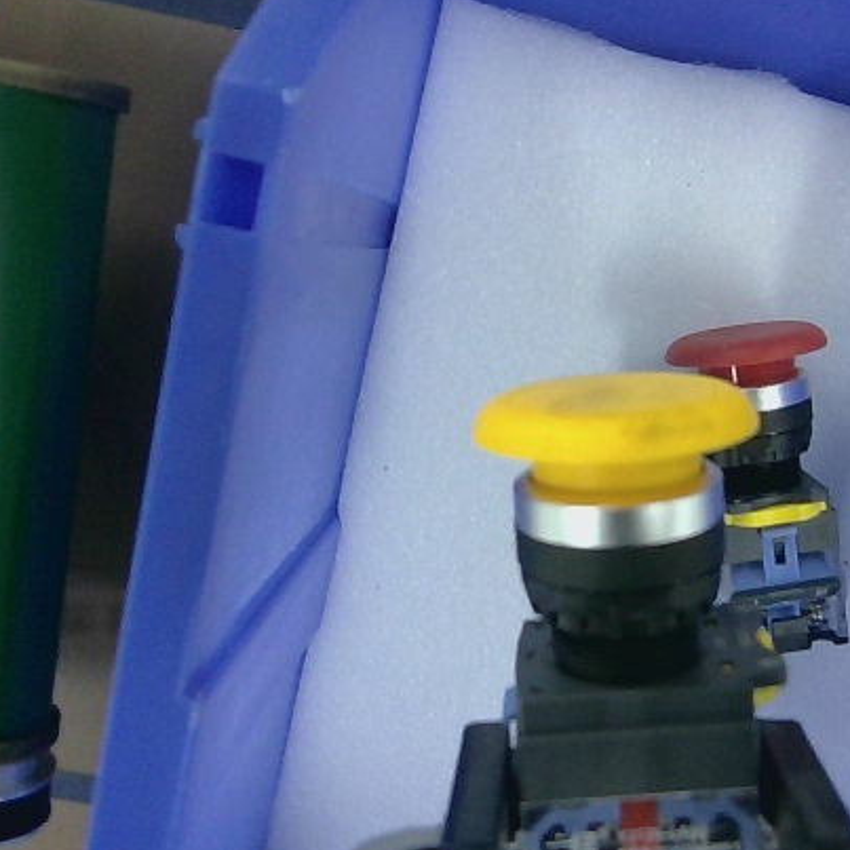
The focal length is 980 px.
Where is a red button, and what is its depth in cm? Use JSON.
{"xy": [745, 353], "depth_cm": 22.7}
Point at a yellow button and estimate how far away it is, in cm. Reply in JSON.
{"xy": [612, 437], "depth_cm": 14.0}
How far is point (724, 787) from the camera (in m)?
0.141
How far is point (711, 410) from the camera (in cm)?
14.8
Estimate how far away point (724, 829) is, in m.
0.141
